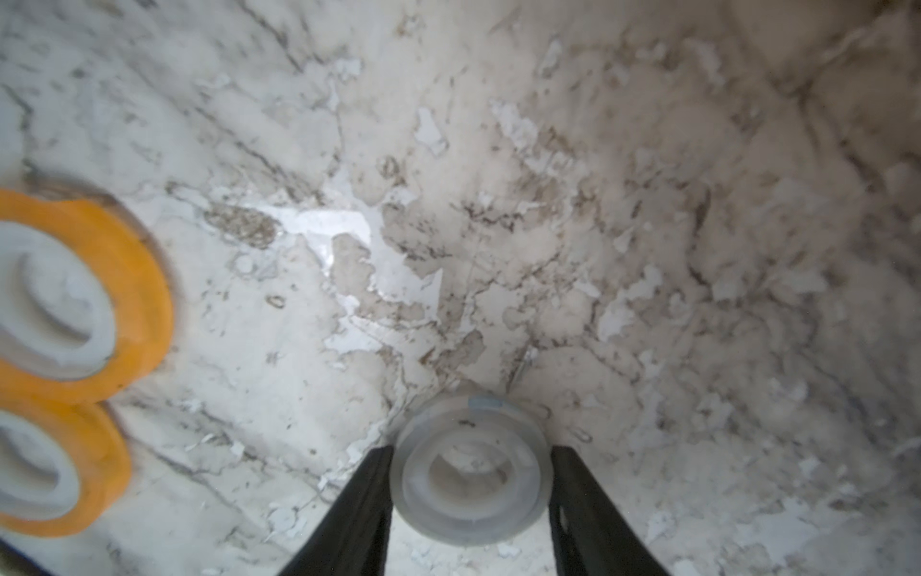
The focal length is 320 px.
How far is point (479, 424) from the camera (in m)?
0.09
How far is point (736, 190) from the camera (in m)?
0.08
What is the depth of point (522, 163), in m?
0.08
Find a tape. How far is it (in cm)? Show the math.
Location: (84, 293)
Endpoints: (86, 199), (86, 402)
Size in the image = 402 − 199 = 203 px
True size ≈ 5.1 cm
Depth = focal length × true size / size in the image = 320 × 5.1 / 203 = 8.0 cm
